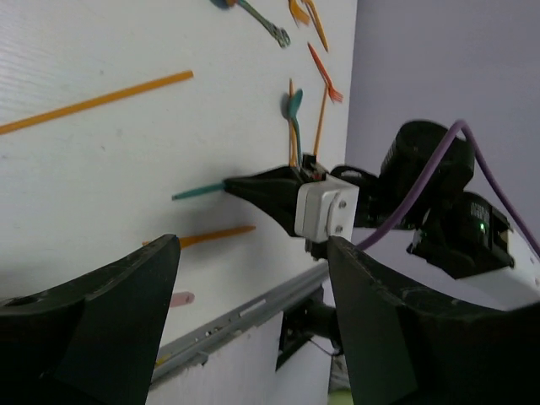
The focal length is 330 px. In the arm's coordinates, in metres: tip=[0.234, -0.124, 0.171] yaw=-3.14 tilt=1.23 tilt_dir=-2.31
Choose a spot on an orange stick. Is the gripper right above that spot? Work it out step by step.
Orange stick: at (186, 75)
Where the gripper would land: (50, 217)
Gap right in the picture ≈ 0.132 m
Gap up in the picture ≈ 0.123 m
Picture right, in the arm's axes = (cos(yaw), sin(yaw)) = (cos(-3.14), sin(-3.14)) = (-1.000, -0.002)
Picture up, in the arm's axes = (-sin(yaw), cos(yaw)) = (0.002, -1.000)
Move = gap right × picture right + gap up × picture up = 0.132 × (-1.000, -0.002) + 0.123 × (0.002, -1.000) = (-0.132, -0.123) m
Goal = tip + move = (0.234, -0.124) + (-0.132, -0.123) = (0.102, -0.247) m
Distance to move = √((-0.132)² + (-0.123)²) = 0.180 m
Lined up (within 0.02 m)? 0.180 ≥ 0.02, so no
